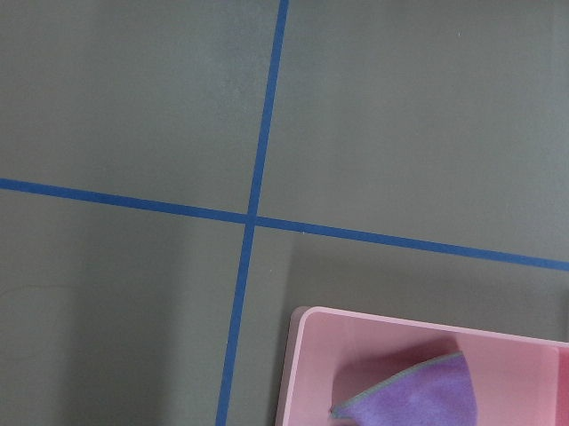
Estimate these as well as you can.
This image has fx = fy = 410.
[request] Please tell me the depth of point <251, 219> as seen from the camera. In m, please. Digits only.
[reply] 0.428
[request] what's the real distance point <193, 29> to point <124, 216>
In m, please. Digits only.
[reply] 0.213
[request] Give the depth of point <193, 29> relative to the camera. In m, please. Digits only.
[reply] 0.443
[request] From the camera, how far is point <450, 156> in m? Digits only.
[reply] 0.467
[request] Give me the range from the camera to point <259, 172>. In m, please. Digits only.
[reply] 0.435
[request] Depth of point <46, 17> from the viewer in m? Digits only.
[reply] 0.424
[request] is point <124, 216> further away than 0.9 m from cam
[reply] No
